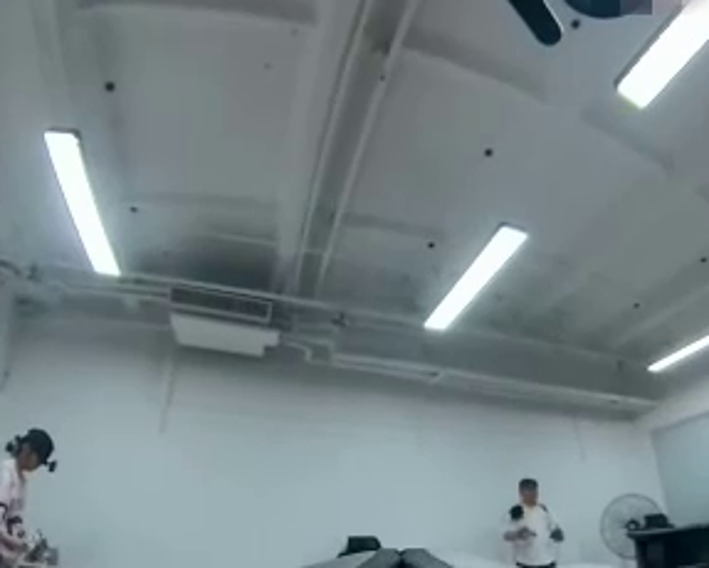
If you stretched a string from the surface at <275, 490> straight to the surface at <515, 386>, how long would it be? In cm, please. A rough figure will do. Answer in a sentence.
The surface at <515, 386> lies at a distance from the surface at <275, 490> of about 275 cm.

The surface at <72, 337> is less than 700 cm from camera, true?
yes

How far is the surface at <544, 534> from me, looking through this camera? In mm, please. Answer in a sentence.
The estimated depth of the surface at <544, 534> from the camera is 2619 mm.

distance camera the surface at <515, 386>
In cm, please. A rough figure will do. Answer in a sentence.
Looking through the camera, the surface at <515, 386> is about 379 cm away.

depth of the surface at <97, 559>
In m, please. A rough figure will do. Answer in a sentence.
The distance from the camera to the surface at <97, 559> is 2.30 m.

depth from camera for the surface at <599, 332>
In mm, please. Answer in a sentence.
The distance from the camera to the surface at <599, 332> is 4567 mm.

